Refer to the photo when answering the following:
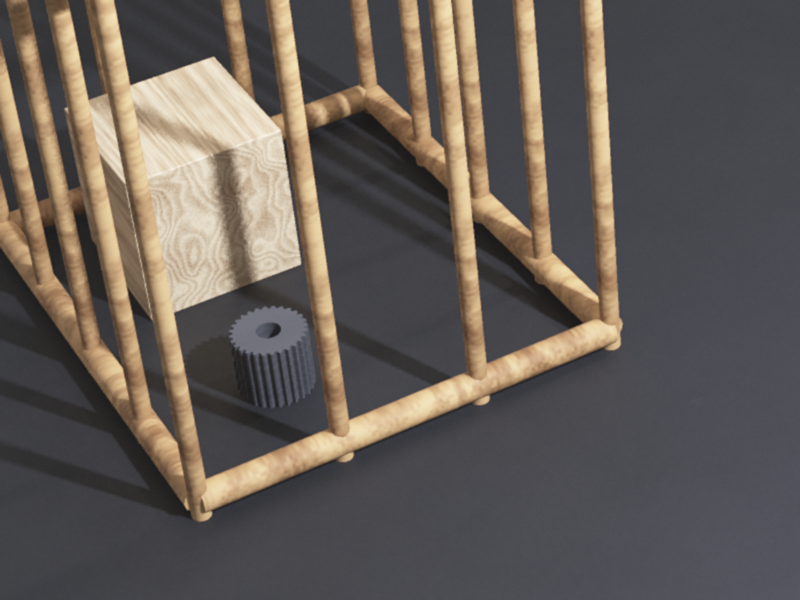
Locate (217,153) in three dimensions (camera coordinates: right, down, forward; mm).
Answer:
(-64, -51, 874)

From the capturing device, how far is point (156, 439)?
82.8cm

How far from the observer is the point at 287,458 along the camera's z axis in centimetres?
81.5

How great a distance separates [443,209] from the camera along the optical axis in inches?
36.88

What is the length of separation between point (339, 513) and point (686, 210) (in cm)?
19.7

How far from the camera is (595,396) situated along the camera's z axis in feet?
2.76

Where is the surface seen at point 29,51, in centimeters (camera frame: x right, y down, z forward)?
(-11.8, -7.9, 79.8)

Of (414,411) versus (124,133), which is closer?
(124,133)

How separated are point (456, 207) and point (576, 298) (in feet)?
0.29

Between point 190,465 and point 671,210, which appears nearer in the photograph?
point 190,465

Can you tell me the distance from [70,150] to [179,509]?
8.87 inches

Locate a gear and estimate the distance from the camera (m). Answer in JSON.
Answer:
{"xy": [272, 356], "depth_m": 0.840}

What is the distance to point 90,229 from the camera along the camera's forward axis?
939mm

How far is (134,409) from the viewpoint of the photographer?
2.742 ft

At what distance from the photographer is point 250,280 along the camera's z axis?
91.0cm

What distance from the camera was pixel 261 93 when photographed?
1013 mm

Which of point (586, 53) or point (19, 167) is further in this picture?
point (19, 167)

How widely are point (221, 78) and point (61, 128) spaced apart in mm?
119
